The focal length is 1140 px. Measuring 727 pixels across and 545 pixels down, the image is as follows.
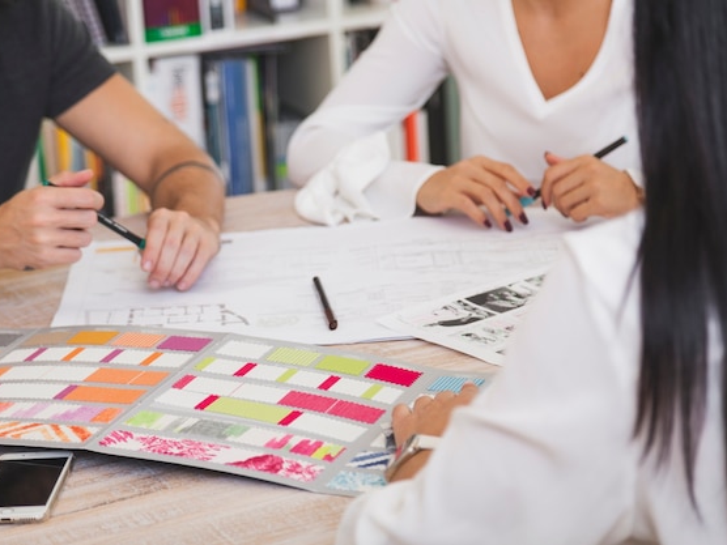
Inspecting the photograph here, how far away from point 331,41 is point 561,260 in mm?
2048

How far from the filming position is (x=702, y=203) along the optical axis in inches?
25.3

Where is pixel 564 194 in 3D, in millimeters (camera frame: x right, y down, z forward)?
(249, -97, 1416)

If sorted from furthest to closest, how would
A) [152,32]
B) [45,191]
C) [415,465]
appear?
[152,32]
[45,191]
[415,465]

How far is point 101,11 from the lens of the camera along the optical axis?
245 cm

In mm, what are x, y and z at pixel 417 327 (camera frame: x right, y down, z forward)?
(56, 56, 1172)

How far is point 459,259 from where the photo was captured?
1349 mm

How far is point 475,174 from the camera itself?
1477 millimetres

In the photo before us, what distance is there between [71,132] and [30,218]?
0.54m

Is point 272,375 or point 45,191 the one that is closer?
point 272,375

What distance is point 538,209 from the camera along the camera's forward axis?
152 centimetres

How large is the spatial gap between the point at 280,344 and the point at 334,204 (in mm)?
447

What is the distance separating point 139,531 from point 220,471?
9cm

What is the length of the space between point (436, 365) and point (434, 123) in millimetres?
1835

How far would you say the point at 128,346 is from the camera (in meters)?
1.13

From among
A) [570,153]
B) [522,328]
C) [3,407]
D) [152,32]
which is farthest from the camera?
[152,32]

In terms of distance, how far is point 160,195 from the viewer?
1.66 meters

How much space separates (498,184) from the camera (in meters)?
1.45

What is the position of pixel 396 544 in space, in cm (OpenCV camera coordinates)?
(2, 17, 72)

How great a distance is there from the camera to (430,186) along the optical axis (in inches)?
59.1

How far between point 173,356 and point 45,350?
142 millimetres

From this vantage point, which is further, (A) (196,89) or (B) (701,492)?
(A) (196,89)

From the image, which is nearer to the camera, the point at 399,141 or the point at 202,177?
the point at 202,177
